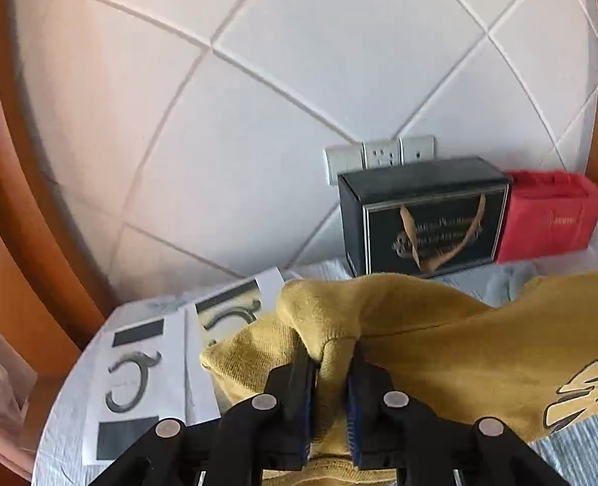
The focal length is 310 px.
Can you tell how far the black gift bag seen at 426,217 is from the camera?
463 millimetres
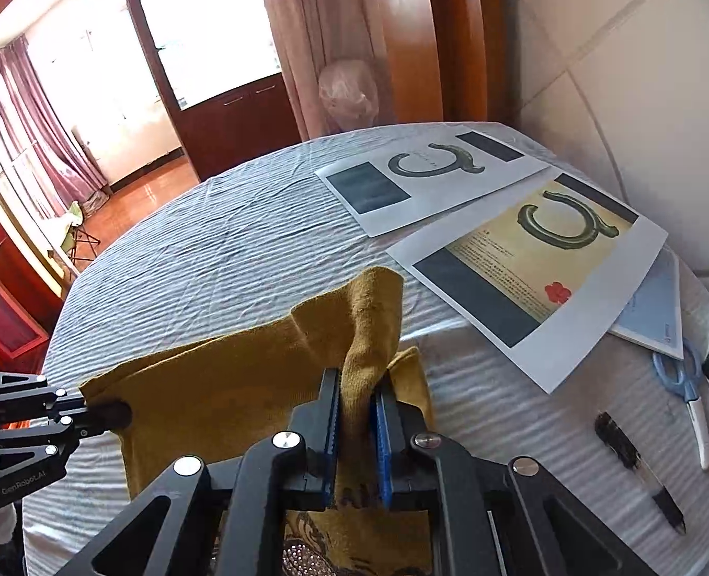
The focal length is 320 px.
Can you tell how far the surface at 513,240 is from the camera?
310 millimetres
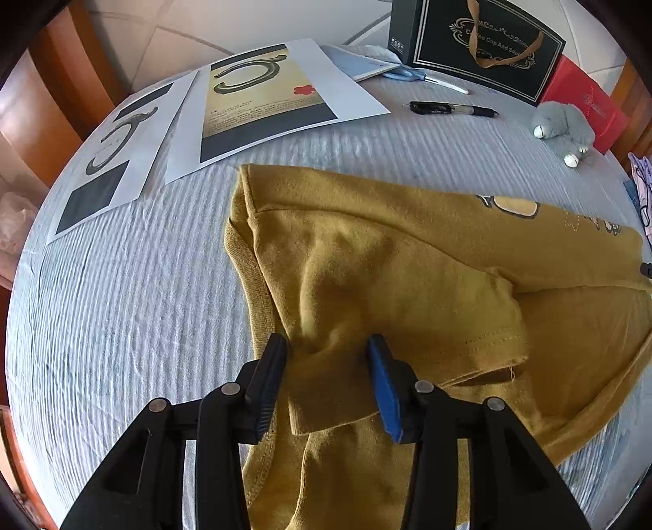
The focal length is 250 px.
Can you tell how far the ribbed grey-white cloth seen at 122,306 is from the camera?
143 millimetres
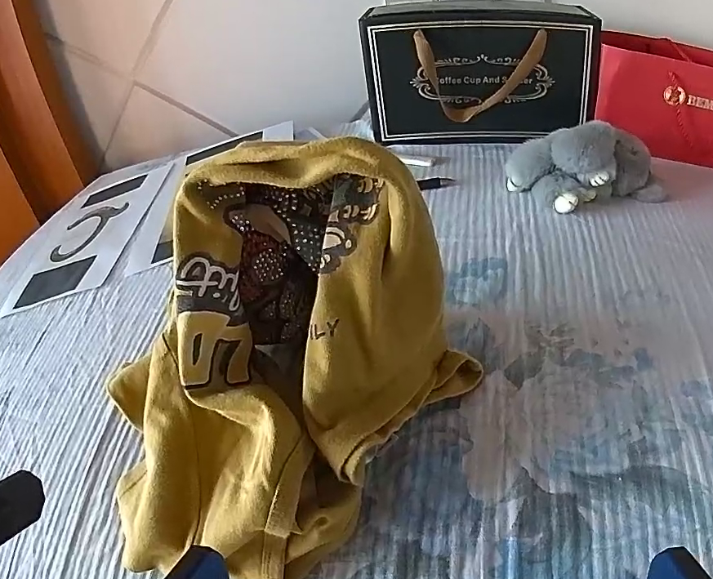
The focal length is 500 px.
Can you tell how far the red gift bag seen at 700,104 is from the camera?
486 millimetres
